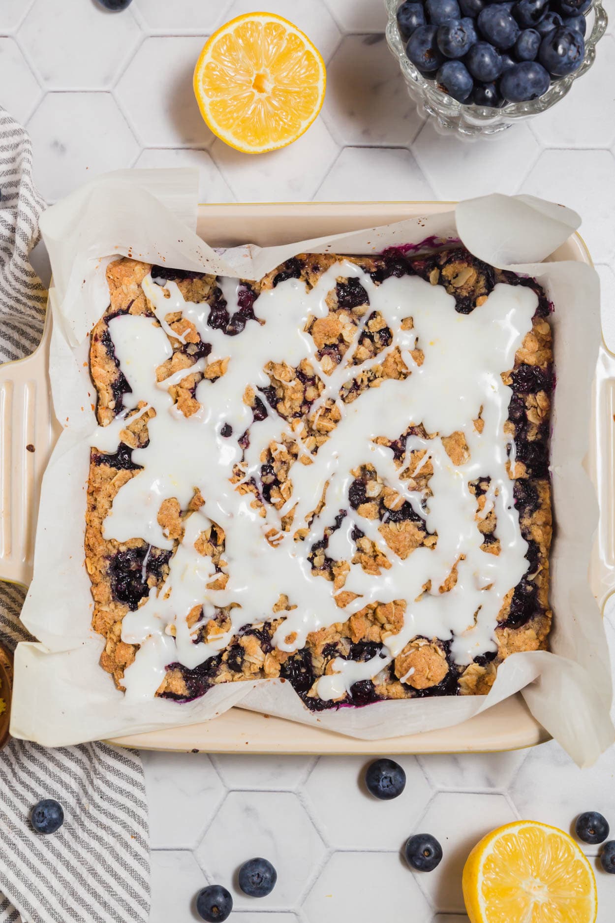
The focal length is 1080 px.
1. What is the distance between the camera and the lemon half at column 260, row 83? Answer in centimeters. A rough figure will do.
Approximately 48 cm
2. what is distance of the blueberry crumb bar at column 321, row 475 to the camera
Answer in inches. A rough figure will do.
Approximately 19 in
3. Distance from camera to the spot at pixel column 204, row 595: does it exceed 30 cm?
Yes
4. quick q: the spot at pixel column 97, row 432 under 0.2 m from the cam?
No
